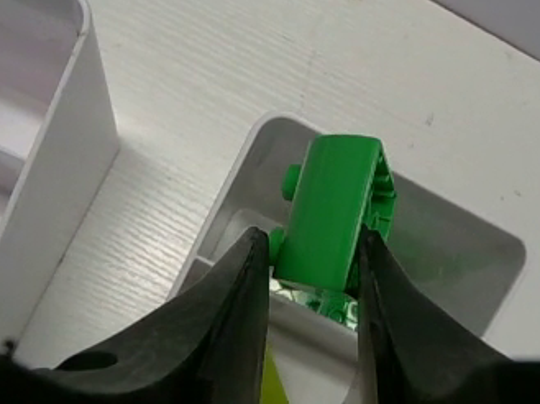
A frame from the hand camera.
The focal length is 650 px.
(1) Quick one: the green brick at 338,189 or pixel 476,291, which is farther out from the camera? Answer in a sentence.
Solution: Ranking pixel 476,291 and the green brick at 338,189 by depth, the farther comes out as pixel 476,291.
(2) For this image, determine the depth of pixel 524,48. Report lengths in inches. Tell me briefly.
Solution: The distance from the camera to pixel 524,48 is 14.1 in.
(3) Camera-to-pixel 343,178 range? Report lengths in inches. Tell me briefly.
Solution: From the lens, pixel 343,178 is about 5.5 in away.
(4) Is the camera more than 6 in away from pixel 243,68? Yes or no?
Solution: yes
(5) What's the camera's distance to pixel 87,196? Report lengths in inches. Answer in a sentence.
Solution: Judging by eye, pixel 87,196 is 11.7 in from the camera.
